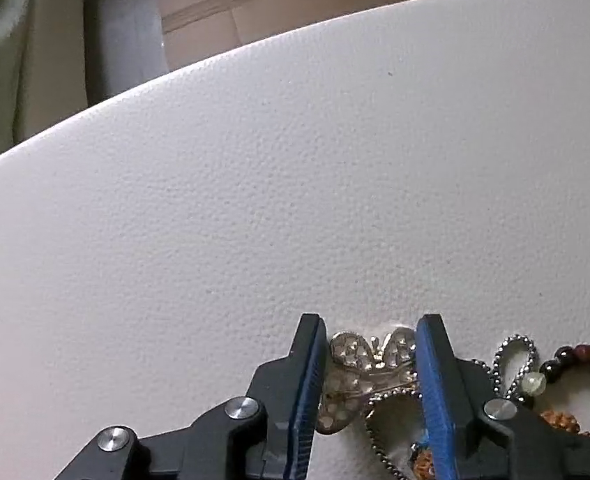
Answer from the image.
Q1. Of the two, the spot at (207, 171) and the spot at (509, 383), which is closest to the camera?
A) the spot at (207, 171)
B) the spot at (509, 383)
A1. B

Q2. Checking: how far is the spot at (535, 385) from my camera right now?
A) 50cm
B) 11cm
C) 19cm
D) 31cm
A2. B

Q3. How much is the distance from the spot at (235, 252) to the spot at (355, 102)?
A) 3cm
B) 6cm
A3. B

Q4. distance from camera to the spot at (355, 102)?
A) 55cm
B) 7cm
C) 28cm
D) 14cm
A4. D

Q5. Give me the depth of the spot at (116, 364).
A) 28cm
B) 13cm
C) 59cm
A5. B

Q6. Estimate how far from the lens the spot at (235, 252) is.
A) 24cm
B) 14cm
C) 8cm
D) 43cm
A6. B

